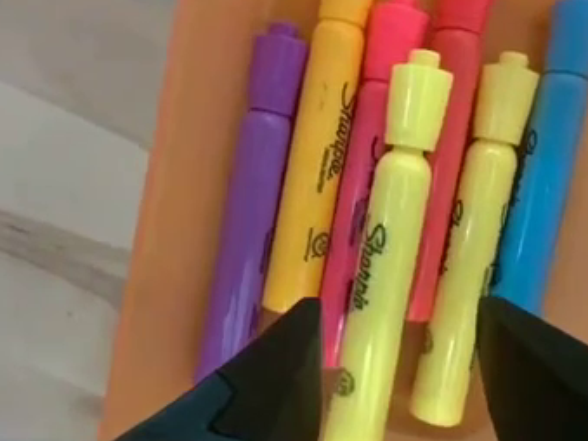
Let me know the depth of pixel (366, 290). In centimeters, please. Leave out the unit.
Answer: 17.1
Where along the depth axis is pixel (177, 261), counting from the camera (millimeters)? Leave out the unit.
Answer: 207
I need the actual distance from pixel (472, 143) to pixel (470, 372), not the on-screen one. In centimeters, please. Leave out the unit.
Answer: 7.7
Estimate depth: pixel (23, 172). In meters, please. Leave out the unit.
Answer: 0.209
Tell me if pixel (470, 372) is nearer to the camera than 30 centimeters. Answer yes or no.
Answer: Yes.
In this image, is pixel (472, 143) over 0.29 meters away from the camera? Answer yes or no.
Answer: No.
